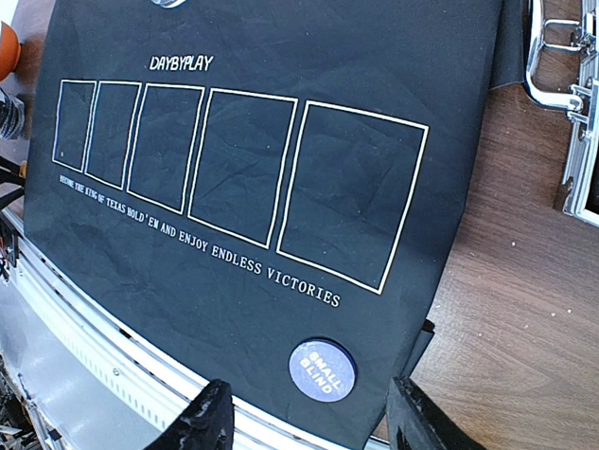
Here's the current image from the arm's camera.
camera-to-point at [308, 92] distance: 17.9 cm.
estimated depth of the point at [198, 194]: 22.3 cm.
the point at [522, 331] observed depth: 16.0 cm.
